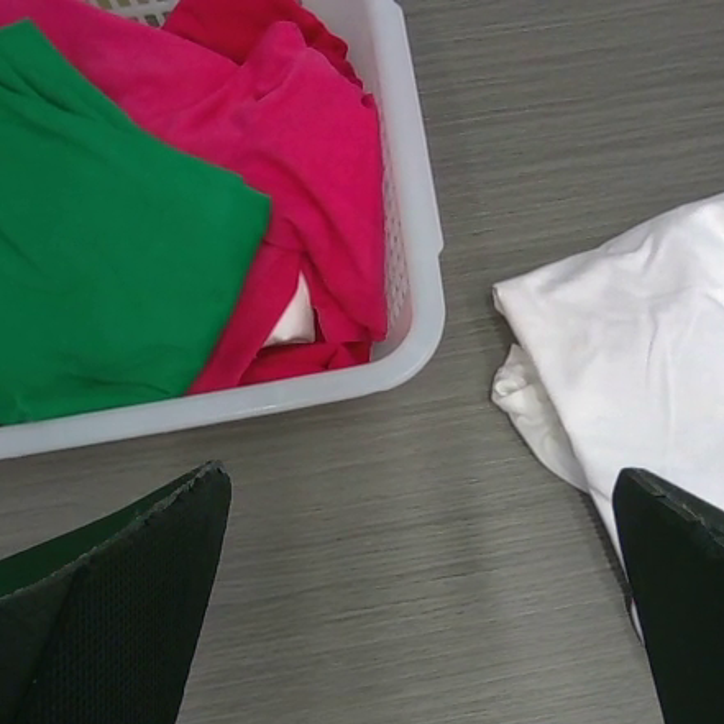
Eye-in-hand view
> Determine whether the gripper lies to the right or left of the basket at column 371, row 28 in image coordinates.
right
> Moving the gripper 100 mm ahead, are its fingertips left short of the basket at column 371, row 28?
yes
